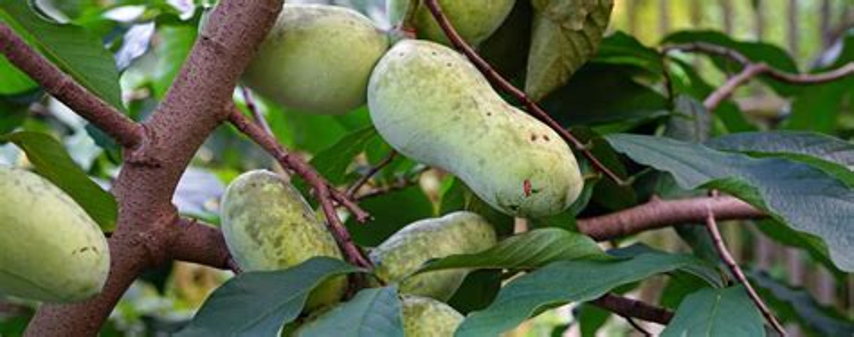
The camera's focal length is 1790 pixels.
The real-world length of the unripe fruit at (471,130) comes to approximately one hundred fifteen millimetres.
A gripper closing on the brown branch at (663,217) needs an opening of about sixteen millimetres.
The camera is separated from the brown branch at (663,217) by one thousand one hundred eleven millimetres.
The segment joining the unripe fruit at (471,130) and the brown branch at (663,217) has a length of two hundred eighty-five millimetres.
